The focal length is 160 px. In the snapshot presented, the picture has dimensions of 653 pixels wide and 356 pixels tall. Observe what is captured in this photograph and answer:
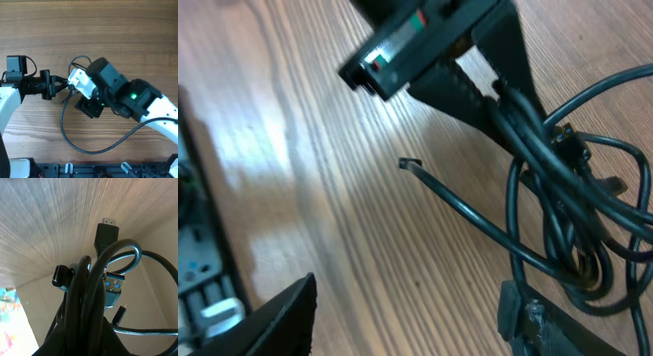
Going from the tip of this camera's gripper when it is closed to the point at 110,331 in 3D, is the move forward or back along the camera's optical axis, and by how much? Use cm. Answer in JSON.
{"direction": "back", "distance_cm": 2.2}

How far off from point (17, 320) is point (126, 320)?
5.668ft

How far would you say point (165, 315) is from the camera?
1040 millimetres

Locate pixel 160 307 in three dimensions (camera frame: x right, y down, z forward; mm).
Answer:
(456, 260, 1040)

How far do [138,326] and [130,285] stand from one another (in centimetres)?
25.7

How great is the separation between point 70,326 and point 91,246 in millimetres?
521

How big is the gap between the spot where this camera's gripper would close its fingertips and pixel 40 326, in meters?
0.92

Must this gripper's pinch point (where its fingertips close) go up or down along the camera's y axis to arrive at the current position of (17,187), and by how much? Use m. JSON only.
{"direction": "up", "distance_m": 0.108}

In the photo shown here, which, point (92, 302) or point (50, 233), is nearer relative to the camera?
point (92, 302)

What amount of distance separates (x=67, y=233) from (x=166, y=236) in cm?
56.8

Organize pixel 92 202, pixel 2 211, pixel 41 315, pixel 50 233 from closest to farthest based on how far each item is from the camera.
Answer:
pixel 2 211
pixel 92 202
pixel 50 233
pixel 41 315

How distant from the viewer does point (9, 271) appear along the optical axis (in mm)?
464

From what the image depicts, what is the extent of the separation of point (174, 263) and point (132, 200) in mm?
575

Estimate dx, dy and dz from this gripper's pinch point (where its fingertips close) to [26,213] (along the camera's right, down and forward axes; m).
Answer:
(-0.074, -0.100, 0.100)

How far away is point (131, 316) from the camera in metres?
1.01

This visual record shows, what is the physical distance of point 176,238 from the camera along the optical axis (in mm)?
678

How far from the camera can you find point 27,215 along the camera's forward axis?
0.20m

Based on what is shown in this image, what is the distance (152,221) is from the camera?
563mm

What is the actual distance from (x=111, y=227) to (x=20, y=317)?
7.691 feet

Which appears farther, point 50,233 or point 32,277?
point 32,277

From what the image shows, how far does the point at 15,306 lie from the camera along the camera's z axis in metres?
2.17

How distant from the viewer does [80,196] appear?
0.21m

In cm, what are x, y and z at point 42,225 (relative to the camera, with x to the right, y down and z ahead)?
(-7.2, -6.5, 24.7)

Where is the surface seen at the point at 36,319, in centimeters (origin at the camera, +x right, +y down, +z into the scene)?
(-30.6, 30.3, 91.9)

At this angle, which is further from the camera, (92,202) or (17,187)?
(92,202)

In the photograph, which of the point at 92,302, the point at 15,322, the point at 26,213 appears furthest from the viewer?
the point at 15,322

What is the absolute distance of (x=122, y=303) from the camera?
1007 millimetres
